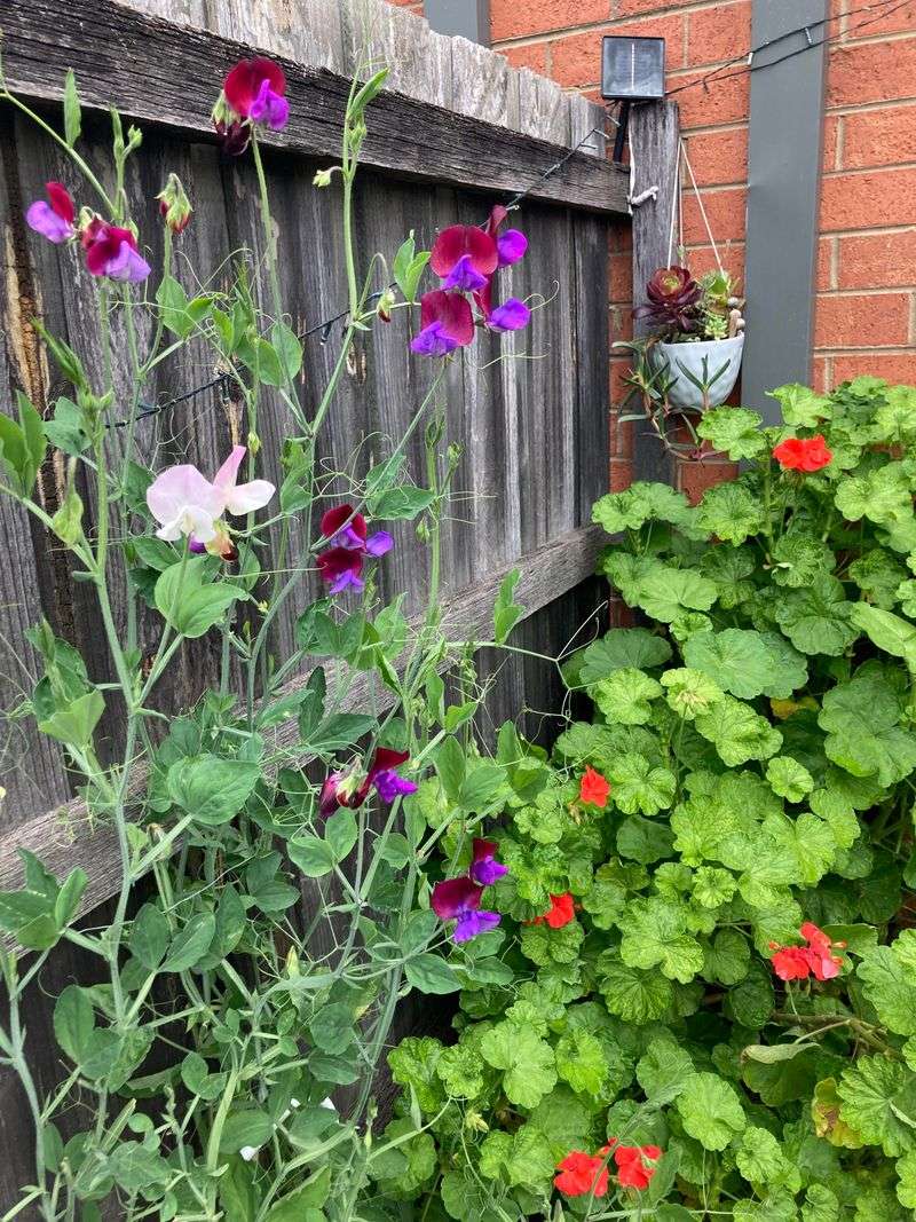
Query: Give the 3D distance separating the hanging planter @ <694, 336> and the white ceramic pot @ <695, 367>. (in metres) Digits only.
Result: 0.06
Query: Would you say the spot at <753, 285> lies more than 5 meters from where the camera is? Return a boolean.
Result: False
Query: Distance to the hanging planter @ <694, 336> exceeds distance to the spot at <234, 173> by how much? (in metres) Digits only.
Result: 0.76
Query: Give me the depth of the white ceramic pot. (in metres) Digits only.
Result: 2.46
